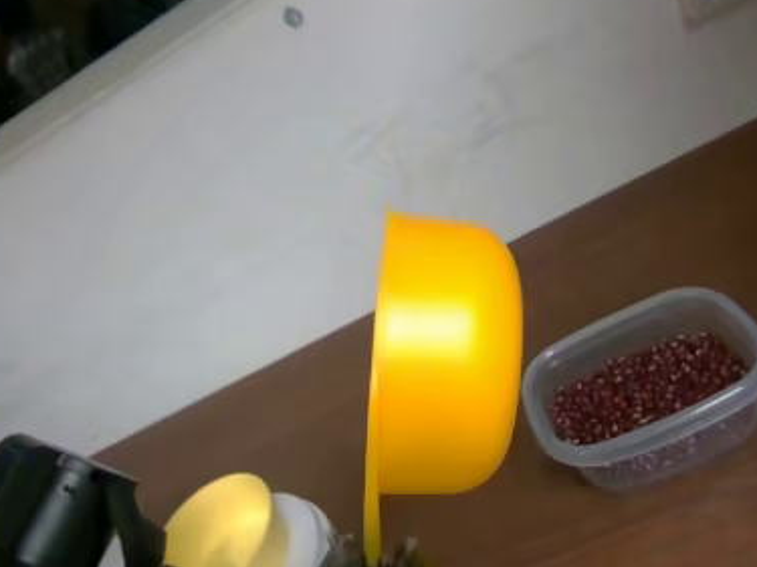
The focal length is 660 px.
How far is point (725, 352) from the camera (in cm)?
46.6
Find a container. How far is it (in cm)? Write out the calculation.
Location: (671, 444)
Opposite edges: (618, 311), (688, 468)
Span in the image = sqrt((688 - 618)**2 + (468 - 311)**2) = 172 px
Real span ~ 12.2 cm
Depth = focal length * real span / span in the image = 660 * 12.2 / 172 = 46.8 cm
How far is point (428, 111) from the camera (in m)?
0.687
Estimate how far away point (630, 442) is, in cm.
41.3
